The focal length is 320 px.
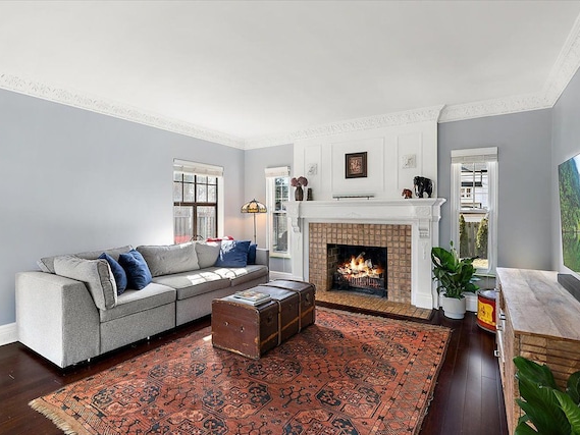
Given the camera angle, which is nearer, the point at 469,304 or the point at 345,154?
the point at 469,304

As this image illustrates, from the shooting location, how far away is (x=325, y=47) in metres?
2.64

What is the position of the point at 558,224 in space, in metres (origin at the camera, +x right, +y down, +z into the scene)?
(2.80, 0.07, 3.29)

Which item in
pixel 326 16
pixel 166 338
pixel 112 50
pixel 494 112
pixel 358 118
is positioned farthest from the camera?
pixel 358 118

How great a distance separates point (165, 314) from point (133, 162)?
2.11 metres

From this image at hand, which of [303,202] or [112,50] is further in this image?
[303,202]

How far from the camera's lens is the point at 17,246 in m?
3.19

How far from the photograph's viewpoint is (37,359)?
281cm

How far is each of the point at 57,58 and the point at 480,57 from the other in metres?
3.78

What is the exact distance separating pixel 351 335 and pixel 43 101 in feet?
13.3

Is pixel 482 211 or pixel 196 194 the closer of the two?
pixel 482 211

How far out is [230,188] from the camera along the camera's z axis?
5.77 meters

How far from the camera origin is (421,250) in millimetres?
4267

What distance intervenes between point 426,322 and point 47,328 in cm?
378

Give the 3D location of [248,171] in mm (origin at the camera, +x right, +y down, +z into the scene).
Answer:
(-790, -870, 6014)

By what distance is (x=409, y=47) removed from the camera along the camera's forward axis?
264 cm

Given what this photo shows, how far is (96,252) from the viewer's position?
3.54 meters

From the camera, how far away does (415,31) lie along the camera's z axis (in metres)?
2.41

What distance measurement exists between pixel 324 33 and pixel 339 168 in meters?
2.66

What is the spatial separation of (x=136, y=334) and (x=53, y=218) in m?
1.59

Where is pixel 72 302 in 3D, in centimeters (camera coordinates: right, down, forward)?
(-177, 69, 260)

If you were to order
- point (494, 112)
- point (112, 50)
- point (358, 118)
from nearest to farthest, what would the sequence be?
point (112, 50), point (494, 112), point (358, 118)

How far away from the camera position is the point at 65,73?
315 centimetres
